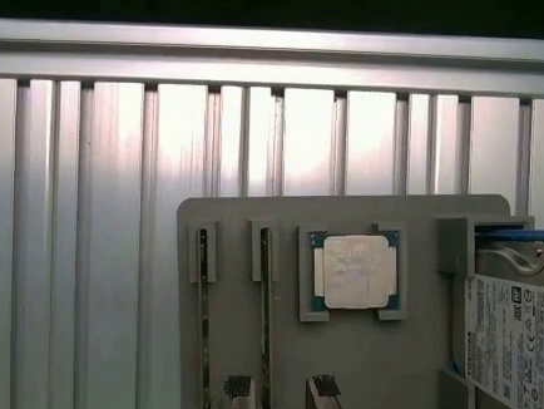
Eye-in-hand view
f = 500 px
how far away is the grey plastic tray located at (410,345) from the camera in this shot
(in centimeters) 30.6
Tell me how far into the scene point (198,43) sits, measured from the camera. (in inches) 12.3
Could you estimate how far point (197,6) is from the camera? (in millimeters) 1132
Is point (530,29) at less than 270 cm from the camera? yes
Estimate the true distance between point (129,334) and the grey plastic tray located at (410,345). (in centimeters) 17.5
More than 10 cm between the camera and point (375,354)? yes
